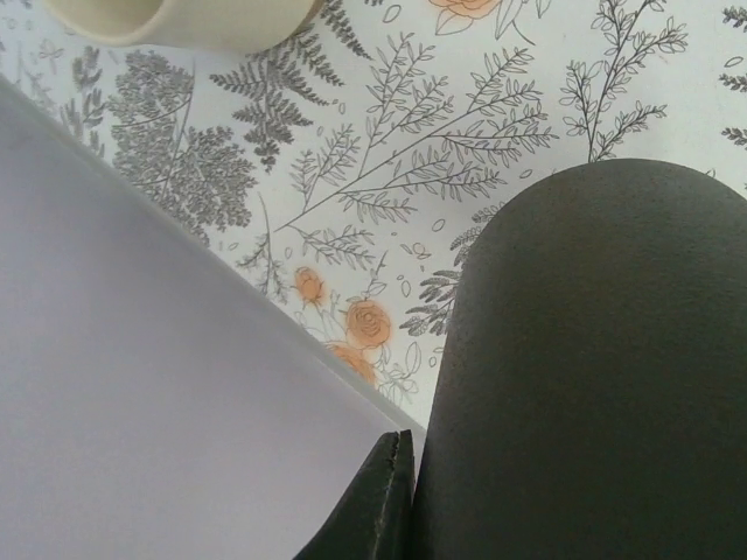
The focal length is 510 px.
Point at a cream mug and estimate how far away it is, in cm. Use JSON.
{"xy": [243, 26], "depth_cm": 18.1}
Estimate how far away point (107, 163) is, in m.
0.327
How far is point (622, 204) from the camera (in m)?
0.097
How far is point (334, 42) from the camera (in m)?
0.218
